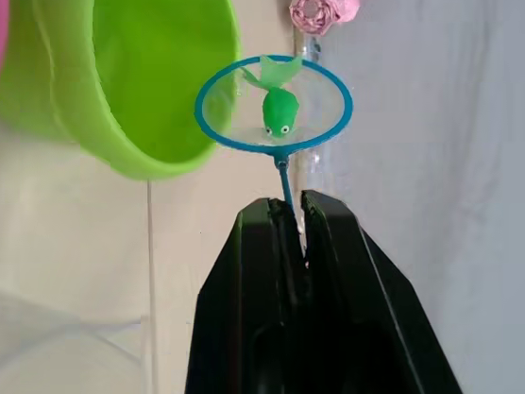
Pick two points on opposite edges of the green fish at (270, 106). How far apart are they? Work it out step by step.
Physical size ≈ 3.7 cm
Opposite edges: (270, 134), (272, 59)
Apparent size = sqrt((272 - 270)^2 + (134 - 59)^2) = 75 px
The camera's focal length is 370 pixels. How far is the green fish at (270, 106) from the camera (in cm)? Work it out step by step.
Distance from the camera = focal length * physical size / apparent size = 370 * 3.7 / 75 = 18.3 cm
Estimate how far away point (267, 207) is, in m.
0.083
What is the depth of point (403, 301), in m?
0.061
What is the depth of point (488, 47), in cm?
53.7
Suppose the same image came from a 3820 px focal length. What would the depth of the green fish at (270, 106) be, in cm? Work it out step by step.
Distance from the camera = focal length * physical size / apparent size = 3820 * 3.7 / 75 = 188.5 cm
